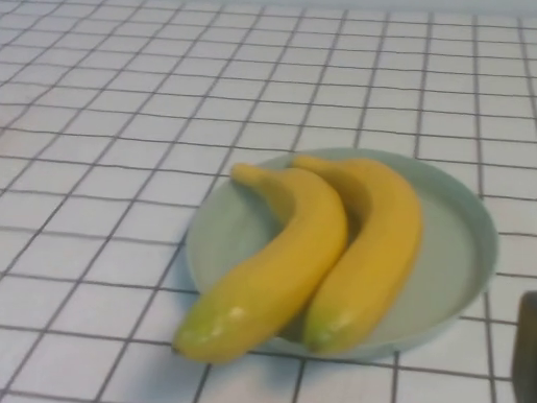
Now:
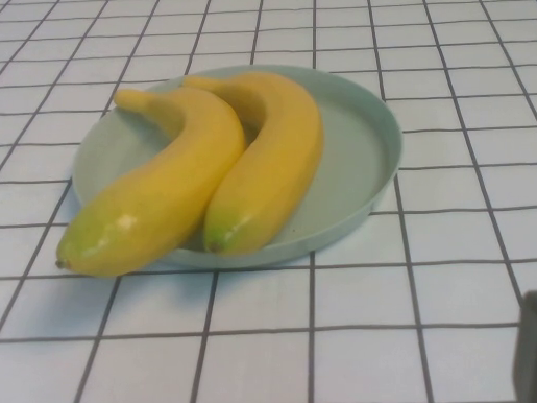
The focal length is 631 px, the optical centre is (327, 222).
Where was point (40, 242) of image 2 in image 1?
[147, 305]
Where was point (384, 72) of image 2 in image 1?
[484, 166]
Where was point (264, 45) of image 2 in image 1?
[370, 123]
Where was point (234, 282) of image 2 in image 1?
[319, 372]
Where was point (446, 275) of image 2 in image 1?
hidden
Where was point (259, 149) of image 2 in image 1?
[362, 248]
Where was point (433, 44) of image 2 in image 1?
[536, 141]
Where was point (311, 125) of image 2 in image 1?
[410, 227]
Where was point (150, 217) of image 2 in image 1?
[256, 309]
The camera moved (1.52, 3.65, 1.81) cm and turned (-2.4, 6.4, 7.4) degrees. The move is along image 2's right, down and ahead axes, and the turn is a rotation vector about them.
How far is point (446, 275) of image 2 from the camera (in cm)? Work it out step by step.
Same point in image 1: hidden, so can't triangulate
Depth by eye ≈ 31.1 cm
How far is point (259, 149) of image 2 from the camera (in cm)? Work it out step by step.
Same point in image 1: (362, 248)
Lens distortion: small
With the camera's turn undone = (362, 248) rotated by (2.4, -6.4, -7.4) degrees = (293, 221)
Shift in y = 221 − 149 = 72 px
Pixels from centre = 221 − 222 = -1 px
Depth = (focal length × move down − pixels from centre × move ahead) ÷ shift = (631 × 3.65 − (-1) × 1.81) ÷ 72 = (2303.15 − (-1.81)) ÷ 72 = 2304.96 ÷ 72 = 32.0 cm
